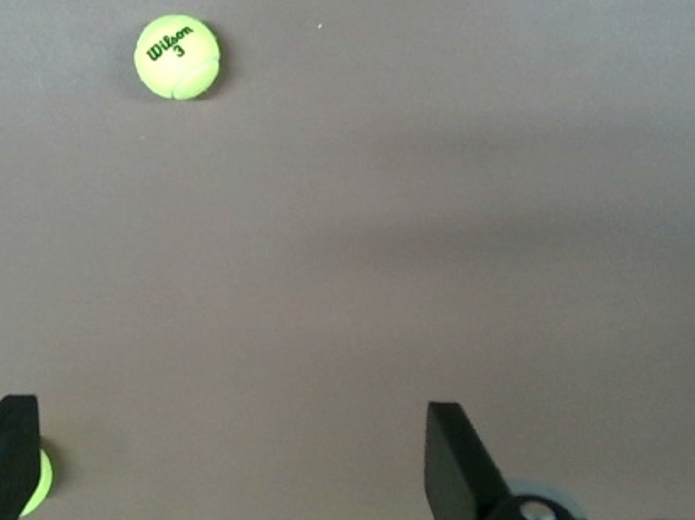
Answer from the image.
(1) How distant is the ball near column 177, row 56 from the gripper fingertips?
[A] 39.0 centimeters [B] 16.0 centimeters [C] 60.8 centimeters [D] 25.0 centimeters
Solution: A
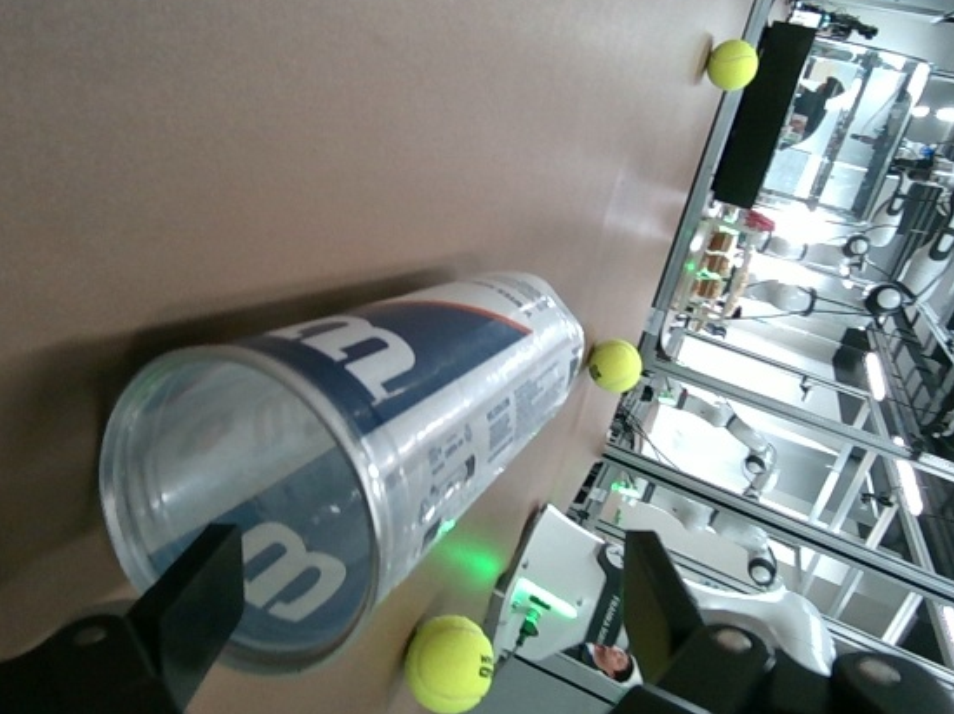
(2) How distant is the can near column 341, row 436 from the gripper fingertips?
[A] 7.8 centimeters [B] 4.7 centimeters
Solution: B
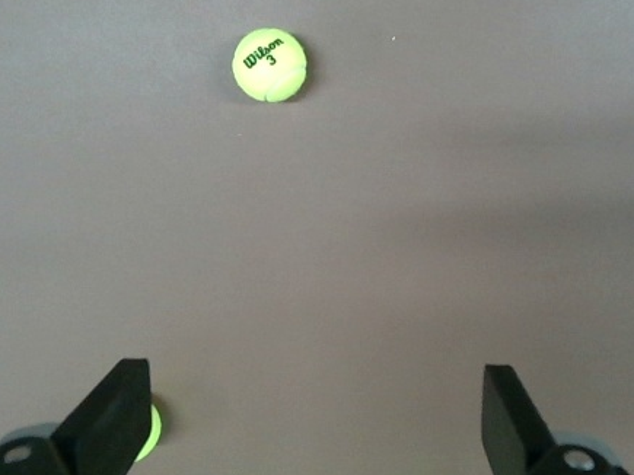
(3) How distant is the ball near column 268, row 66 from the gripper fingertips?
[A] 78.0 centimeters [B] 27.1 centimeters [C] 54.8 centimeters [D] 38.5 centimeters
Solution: D
